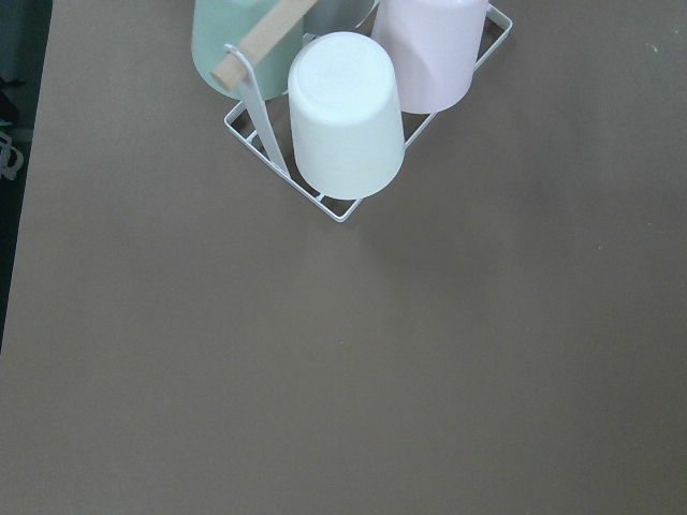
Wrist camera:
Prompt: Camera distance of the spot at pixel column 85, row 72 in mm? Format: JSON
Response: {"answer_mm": 439}

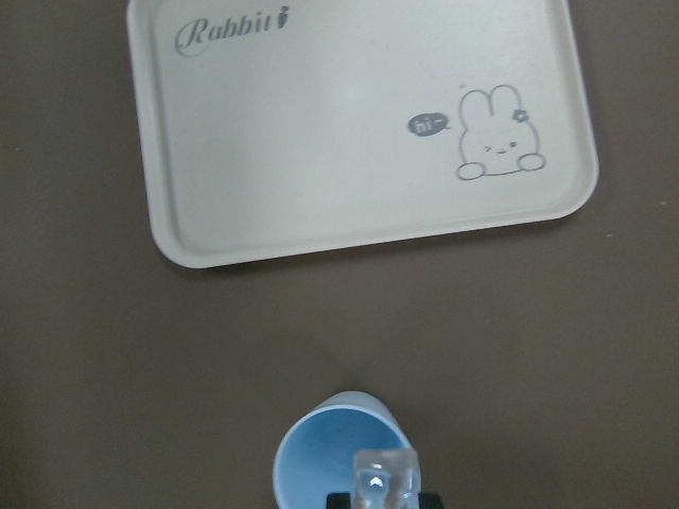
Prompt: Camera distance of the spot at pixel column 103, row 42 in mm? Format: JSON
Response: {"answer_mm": 368}

